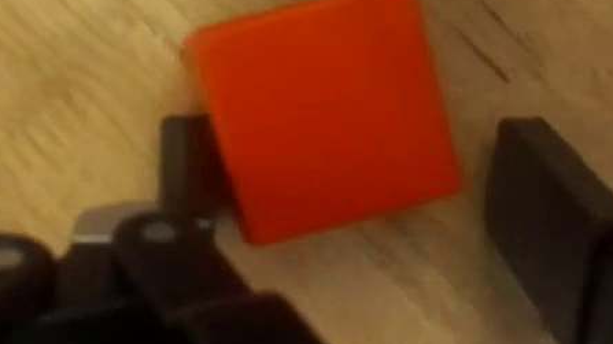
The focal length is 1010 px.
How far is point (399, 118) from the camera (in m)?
0.144
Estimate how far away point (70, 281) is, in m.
0.122
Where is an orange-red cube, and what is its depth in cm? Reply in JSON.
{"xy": [324, 111], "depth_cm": 14.2}
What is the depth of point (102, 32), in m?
0.169
